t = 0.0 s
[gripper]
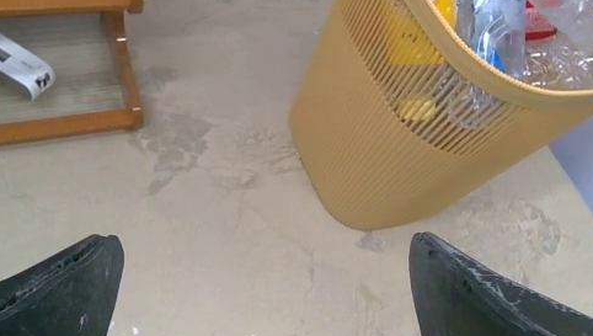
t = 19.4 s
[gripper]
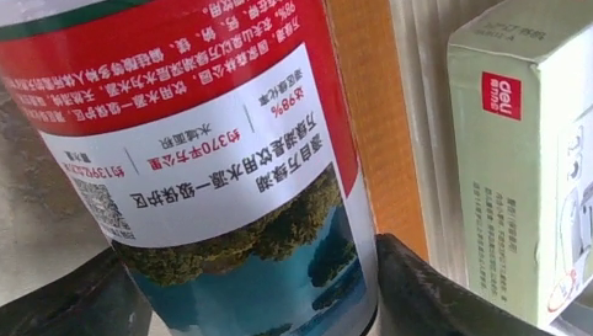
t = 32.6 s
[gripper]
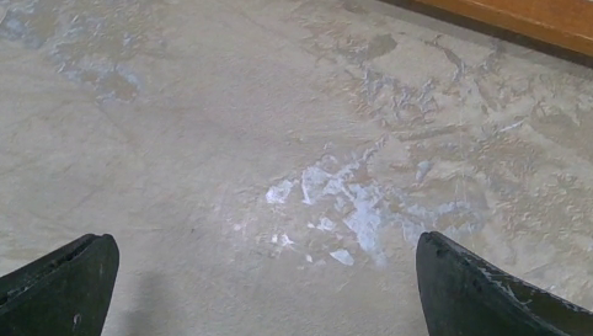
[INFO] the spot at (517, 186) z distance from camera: 200 millimetres.
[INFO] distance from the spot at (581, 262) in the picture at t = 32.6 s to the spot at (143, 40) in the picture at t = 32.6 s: 191 millimetres.
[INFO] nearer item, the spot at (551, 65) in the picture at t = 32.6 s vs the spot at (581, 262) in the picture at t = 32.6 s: The spot at (581, 262) in the picture at t = 32.6 s.
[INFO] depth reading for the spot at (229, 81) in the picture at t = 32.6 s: 215 millimetres.
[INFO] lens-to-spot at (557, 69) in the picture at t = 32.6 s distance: 224 millimetres.
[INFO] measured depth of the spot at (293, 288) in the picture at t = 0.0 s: 556 millimetres.
